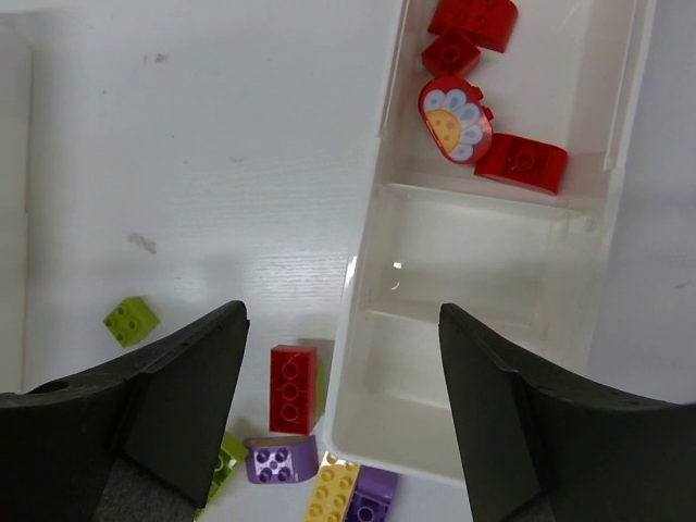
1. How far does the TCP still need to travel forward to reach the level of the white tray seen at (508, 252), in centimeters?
13.7 cm.
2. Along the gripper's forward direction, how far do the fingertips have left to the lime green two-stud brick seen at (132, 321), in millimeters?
The lime green two-stud brick seen at (132, 321): 111 mm.
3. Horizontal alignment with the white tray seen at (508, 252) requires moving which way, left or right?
Right, judging by the image.
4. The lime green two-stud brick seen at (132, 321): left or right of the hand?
Left, no doubt.
